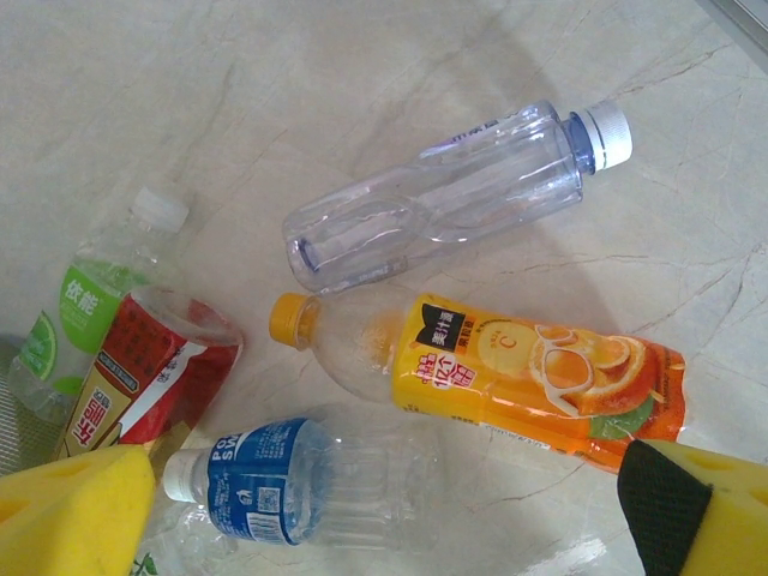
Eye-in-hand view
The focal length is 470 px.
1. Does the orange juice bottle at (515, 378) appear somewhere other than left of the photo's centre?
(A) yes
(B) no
(A)
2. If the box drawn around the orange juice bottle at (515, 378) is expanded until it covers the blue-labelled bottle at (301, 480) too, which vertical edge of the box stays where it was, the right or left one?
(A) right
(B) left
(A)
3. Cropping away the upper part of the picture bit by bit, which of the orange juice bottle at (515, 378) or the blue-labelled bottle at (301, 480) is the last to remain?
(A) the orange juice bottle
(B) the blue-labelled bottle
(B)
